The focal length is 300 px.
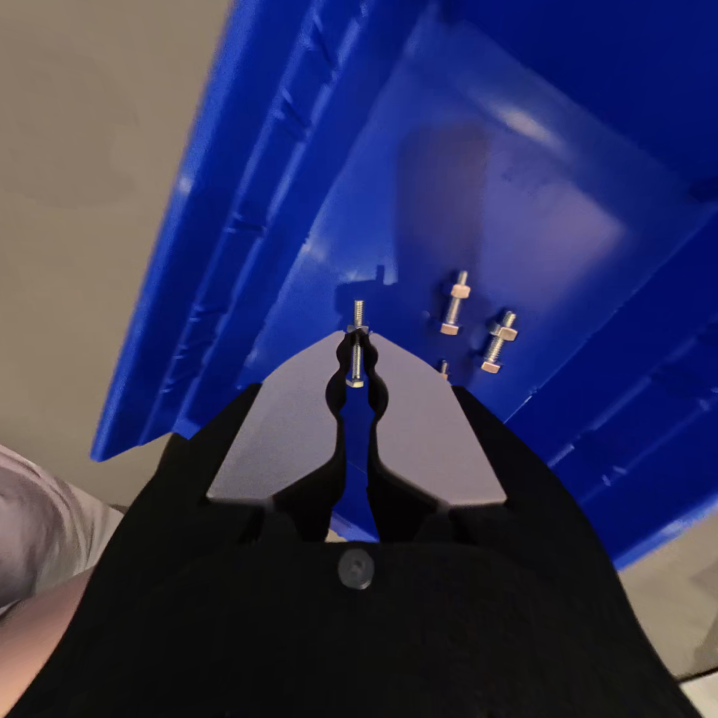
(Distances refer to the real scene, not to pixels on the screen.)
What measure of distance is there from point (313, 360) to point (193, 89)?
197 mm

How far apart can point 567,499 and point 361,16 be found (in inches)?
7.07

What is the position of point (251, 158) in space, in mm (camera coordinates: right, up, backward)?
(-42, 78, -117)

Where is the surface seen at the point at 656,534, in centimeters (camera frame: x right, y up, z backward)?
(11.0, -6.5, -11.1)

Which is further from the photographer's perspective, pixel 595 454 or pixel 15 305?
pixel 15 305

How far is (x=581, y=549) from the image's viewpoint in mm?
55

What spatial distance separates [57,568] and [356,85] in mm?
551

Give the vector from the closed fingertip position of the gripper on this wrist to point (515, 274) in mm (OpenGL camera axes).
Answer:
(96, 41, -39)

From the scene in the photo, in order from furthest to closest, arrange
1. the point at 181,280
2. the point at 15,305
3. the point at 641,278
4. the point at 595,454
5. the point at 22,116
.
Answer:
1. the point at 15,305
2. the point at 22,116
3. the point at 641,278
4. the point at 595,454
5. the point at 181,280

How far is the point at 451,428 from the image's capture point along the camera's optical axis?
0.080 meters

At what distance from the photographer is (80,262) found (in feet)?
0.756

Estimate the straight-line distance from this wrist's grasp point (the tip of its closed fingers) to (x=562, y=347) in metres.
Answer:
0.138

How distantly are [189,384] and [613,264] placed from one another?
0.258m

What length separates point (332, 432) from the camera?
0.256 ft

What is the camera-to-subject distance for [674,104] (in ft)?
0.415

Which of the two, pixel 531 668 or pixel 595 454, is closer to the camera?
pixel 531 668

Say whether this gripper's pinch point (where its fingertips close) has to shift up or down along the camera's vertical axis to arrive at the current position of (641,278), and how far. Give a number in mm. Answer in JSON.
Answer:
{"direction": "up", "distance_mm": 36}

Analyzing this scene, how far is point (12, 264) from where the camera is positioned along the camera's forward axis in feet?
0.791

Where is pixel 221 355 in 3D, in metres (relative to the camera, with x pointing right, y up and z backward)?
(-0.088, 0.002, -0.193)

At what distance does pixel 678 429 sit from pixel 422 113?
0.631ft

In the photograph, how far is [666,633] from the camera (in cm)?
27.7

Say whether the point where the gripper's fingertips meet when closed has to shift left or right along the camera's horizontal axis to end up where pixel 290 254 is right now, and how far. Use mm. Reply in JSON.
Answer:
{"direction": "left", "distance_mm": 43}

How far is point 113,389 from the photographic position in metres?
0.133

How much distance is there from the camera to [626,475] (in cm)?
12.9

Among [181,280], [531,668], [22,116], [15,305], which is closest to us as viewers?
[531,668]
